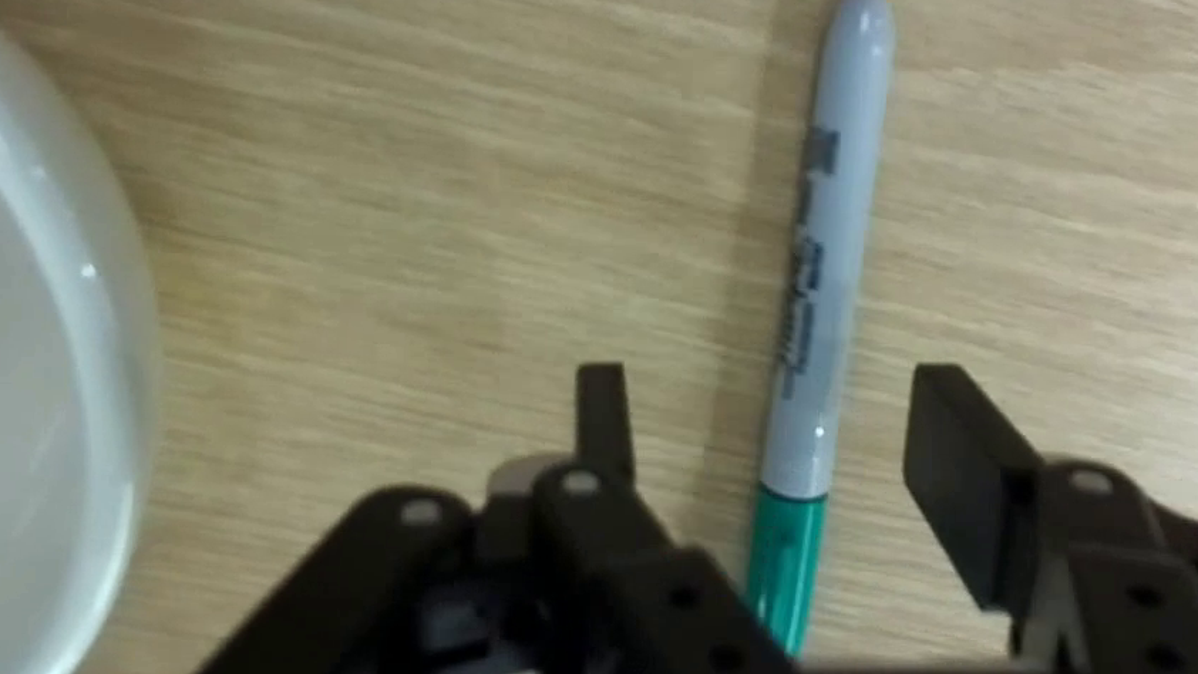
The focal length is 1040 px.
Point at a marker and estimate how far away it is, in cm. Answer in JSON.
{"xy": [831, 268], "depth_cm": 17.5}
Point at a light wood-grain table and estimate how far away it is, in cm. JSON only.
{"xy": [438, 81], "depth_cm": 16.8}
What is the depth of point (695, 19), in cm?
16.6
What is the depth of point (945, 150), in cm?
17.4
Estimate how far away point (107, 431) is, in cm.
12.3
